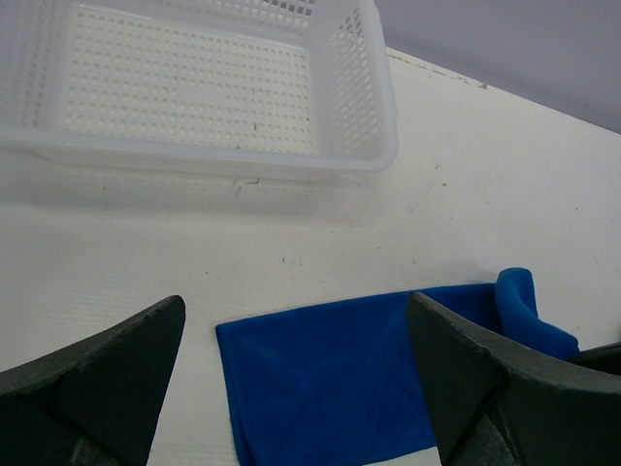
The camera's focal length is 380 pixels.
How far off is point (343, 47) from whoever took this picture?
1) 65 cm
2) 43 cm
Answer: 2
Please identify which of point (54, 159) and point (511, 47) is nearest the camera.
1) point (54, 159)
2) point (511, 47)
Answer: 1
Work out how far point (77, 26) is from the camera's viewpoint.
1) 22 cm
2) 39 cm
Answer: 2
Point (19, 107) and point (284, 86): how much farther off is the second one?
1) 2 cm
2) 4 cm
3) 14 cm
4) 7 cm
Answer: 3
Is point (345, 247) less than 22 cm away from where the picture was taken?
1) Yes
2) No
Answer: 2
Roughly how far is point (284, 86) from point (19, 107) in the actual scene?
1) 26 cm
2) 5 cm
3) 9 cm
4) 15 cm
Answer: 1
